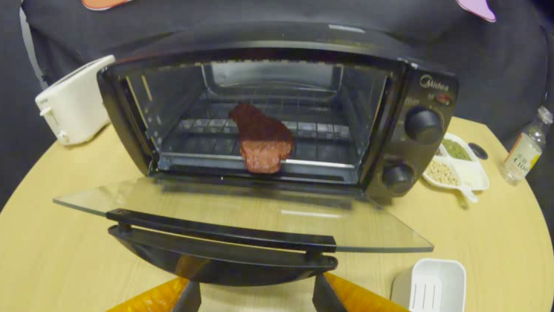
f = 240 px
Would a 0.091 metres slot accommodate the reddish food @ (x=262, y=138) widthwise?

Yes.

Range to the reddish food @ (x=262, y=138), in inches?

Roughly 10.9 inches.

